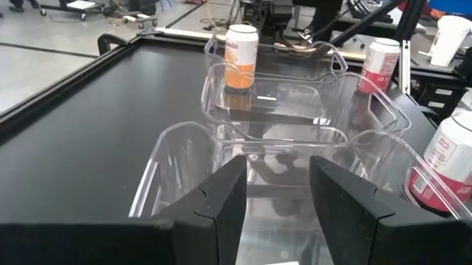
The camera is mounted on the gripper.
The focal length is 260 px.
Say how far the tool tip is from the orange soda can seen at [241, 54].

16.9 in

